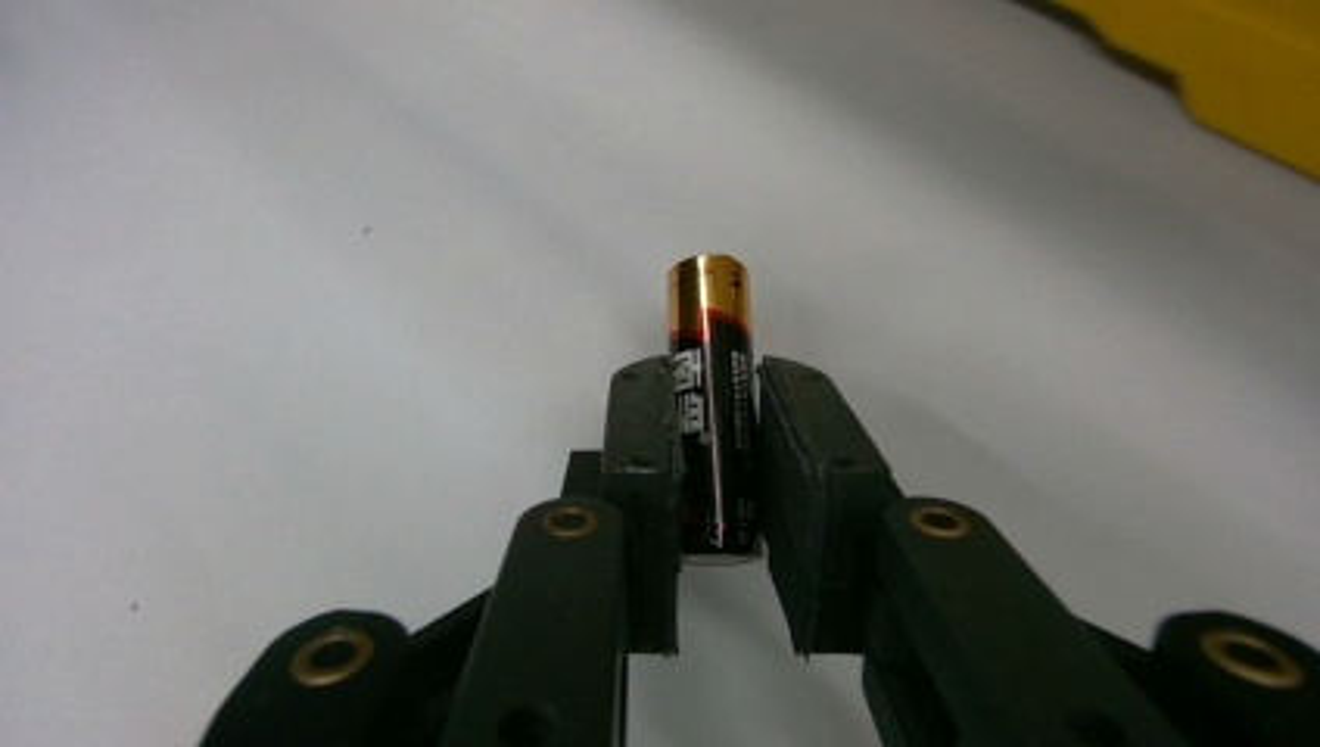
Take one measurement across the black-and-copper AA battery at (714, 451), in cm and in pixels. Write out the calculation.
Physical size ≈ 4.1 cm
Endpoints: (708, 256), (718, 561)
Apparent size = √((718 − 708)² + (561 − 256)²) = 305 px
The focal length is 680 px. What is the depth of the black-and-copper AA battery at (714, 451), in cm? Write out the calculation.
Distance from the camera = focal length × physical size / apparent size = 680 × 4.1 / 305 = 9.1 cm
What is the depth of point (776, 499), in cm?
8.5
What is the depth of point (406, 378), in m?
0.136
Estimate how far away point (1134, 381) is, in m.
0.127
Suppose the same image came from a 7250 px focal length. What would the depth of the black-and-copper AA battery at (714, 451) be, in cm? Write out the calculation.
Distance from the camera = focal length × physical size / apparent size = 7250 × 4.1 / 305 = 97.5 cm
